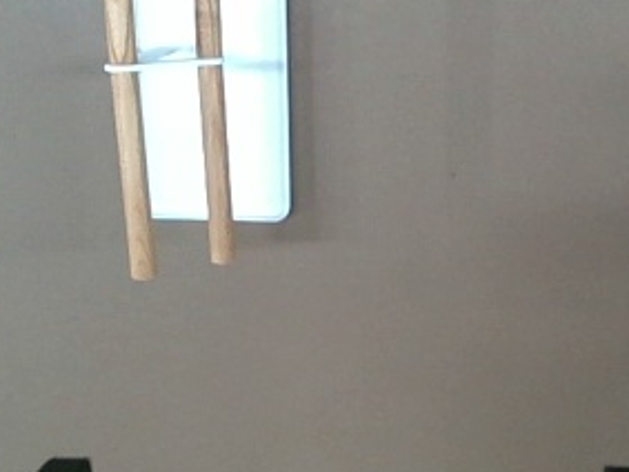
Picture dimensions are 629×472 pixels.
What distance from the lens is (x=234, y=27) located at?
577 mm

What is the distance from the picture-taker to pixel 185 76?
1.947 ft

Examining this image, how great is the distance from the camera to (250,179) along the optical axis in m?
0.605

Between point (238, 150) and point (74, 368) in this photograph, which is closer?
point (238, 150)

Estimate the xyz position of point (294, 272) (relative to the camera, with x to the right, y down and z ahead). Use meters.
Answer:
(-0.013, 0.026, 0.627)

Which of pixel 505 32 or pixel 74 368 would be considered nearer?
pixel 505 32

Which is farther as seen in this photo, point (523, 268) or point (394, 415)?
point (394, 415)

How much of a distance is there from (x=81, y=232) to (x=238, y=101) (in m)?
0.156

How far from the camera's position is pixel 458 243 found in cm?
60.3

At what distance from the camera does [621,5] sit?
53.9 cm

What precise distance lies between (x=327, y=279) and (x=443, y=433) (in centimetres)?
14.6

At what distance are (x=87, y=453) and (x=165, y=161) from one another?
0.245 meters

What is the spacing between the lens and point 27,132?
24.71 inches

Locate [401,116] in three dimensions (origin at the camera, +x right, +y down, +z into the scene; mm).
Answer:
(60, -81, 583)

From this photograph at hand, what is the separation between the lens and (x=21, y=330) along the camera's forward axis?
2.211 feet

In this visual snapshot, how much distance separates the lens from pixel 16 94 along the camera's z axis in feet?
2.038

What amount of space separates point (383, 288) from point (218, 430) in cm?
17.2

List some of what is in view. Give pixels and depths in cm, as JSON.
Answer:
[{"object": "rack", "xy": [198, 36], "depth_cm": 48.8}]
